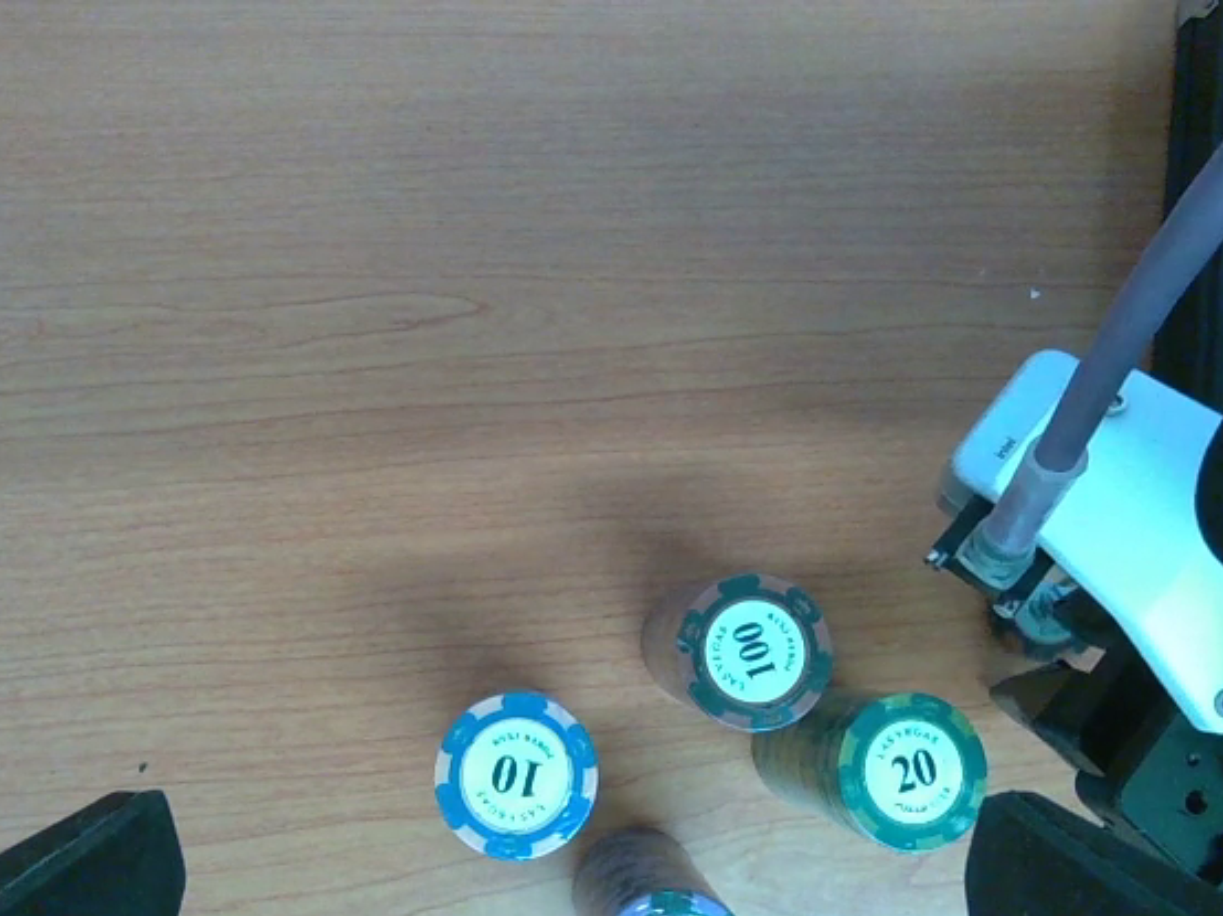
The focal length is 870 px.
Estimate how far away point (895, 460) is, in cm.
29.9
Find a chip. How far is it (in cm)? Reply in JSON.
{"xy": [515, 771], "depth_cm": 21.0}
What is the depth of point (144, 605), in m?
0.28
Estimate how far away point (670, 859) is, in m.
0.24
